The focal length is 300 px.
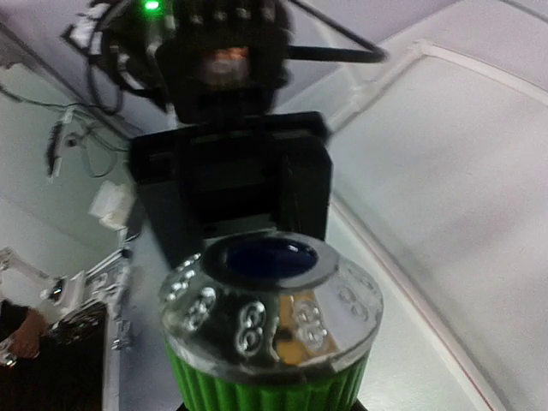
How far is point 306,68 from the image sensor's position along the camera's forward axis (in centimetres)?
66.9

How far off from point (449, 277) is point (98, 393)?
79.8 centimetres

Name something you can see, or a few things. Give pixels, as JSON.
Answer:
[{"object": "silver-capped green plastic faucet", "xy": [272, 342]}]

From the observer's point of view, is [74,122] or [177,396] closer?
[177,396]

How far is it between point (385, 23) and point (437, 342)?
69.9cm

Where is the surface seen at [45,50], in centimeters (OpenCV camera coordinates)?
(-55.2, -38.8, 51.8)

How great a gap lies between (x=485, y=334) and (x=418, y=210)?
19.5 cm

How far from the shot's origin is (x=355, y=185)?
0.472 m

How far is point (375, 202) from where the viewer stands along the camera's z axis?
1.418 ft

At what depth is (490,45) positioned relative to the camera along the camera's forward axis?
41.7cm

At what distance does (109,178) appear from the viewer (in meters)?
0.900

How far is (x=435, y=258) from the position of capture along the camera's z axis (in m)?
0.334

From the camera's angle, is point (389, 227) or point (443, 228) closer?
point (443, 228)

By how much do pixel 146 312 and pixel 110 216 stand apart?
415 millimetres

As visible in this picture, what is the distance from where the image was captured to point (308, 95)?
2.228ft

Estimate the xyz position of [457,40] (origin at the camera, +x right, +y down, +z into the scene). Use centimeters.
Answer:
(40.8, -35.5, 47.5)

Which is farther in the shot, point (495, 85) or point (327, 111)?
point (327, 111)

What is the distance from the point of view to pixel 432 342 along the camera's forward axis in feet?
0.938
